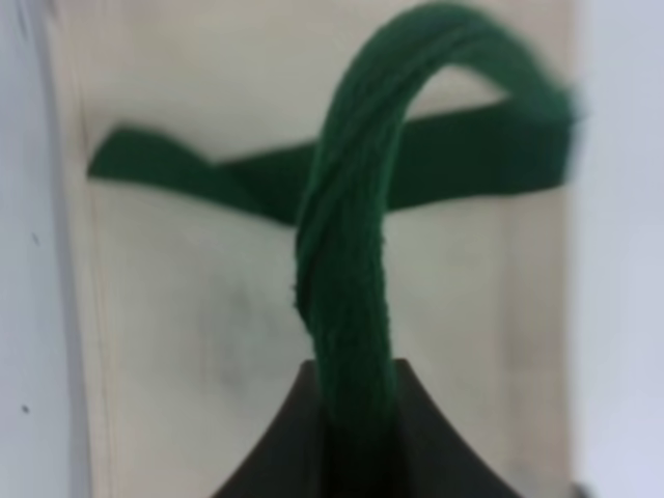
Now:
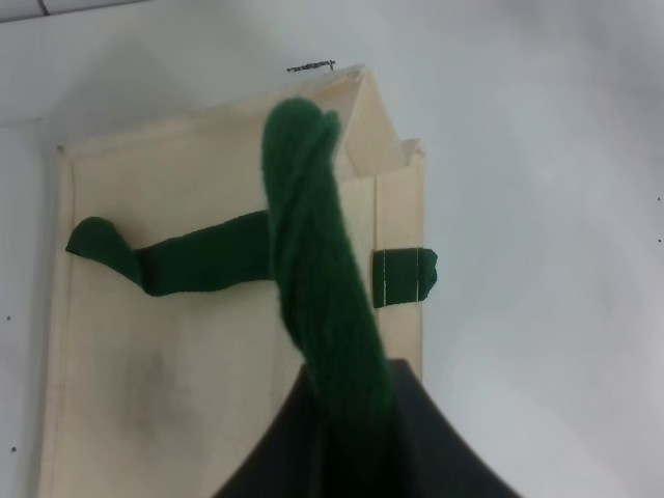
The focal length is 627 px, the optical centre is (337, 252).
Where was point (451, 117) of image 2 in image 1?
out of view
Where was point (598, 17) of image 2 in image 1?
out of view
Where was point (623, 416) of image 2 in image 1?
out of view
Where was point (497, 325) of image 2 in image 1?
out of view
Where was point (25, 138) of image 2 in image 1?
out of view
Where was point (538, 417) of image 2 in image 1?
out of view
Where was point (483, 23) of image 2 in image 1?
out of view
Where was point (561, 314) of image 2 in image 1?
out of view
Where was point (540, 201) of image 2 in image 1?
out of view
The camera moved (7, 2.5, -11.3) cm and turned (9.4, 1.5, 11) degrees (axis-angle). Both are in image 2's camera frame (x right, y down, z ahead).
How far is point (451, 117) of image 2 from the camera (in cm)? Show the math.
In image 1: out of view, so can't triangulate
Depth ≈ 44.3 cm
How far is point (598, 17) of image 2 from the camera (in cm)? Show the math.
In image 1: out of view, so can't triangulate
Depth ≈ 49.0 cm
